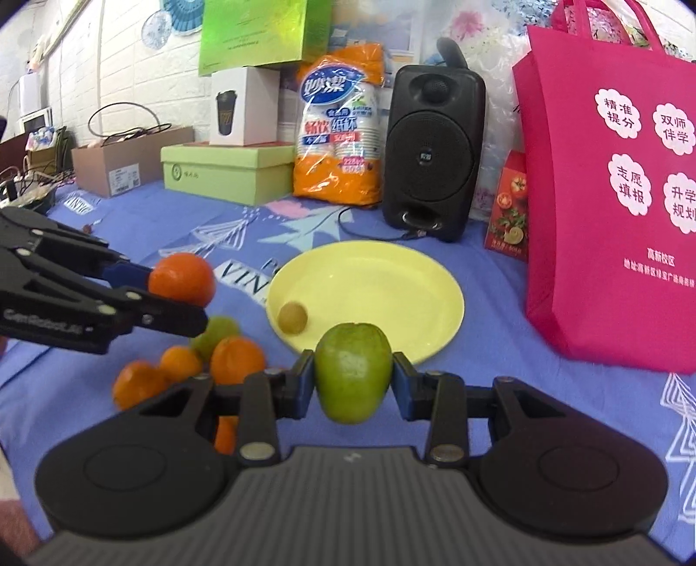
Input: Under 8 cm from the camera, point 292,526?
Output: Yep
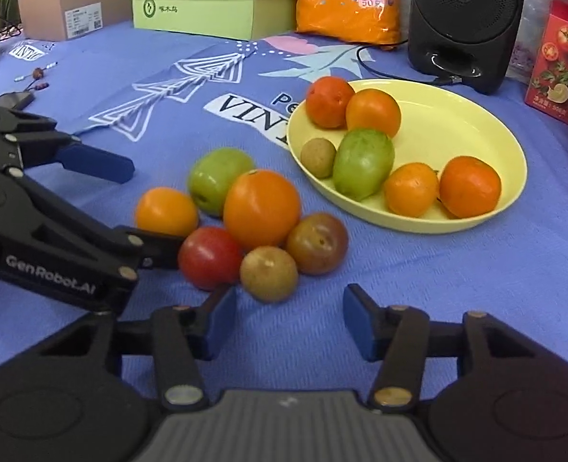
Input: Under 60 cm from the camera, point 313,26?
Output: Yep
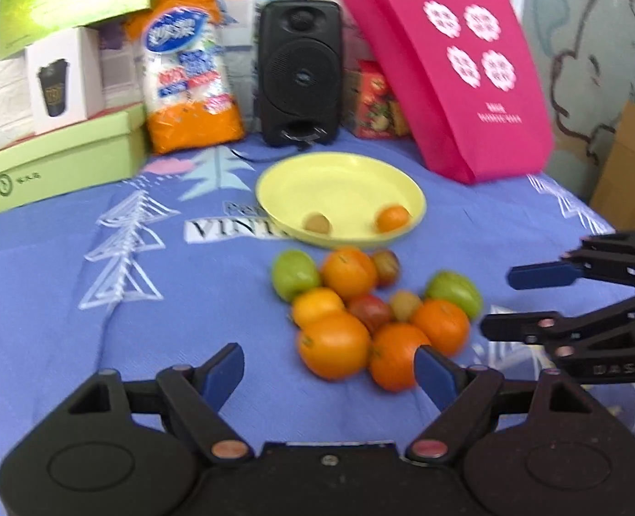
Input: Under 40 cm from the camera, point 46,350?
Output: Yep
